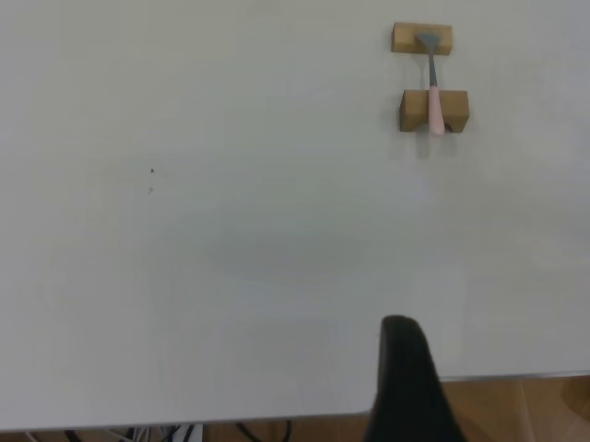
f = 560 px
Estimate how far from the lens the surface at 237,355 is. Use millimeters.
Approximately 466 millimeters.
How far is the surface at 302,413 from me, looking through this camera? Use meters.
Approximately 0.448 meters.
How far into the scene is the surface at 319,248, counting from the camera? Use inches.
Approximately 20.0 inches.
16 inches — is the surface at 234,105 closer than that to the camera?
No.
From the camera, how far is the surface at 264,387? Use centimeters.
Approximately 45.5 centimeters.
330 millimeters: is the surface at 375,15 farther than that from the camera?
Yes.
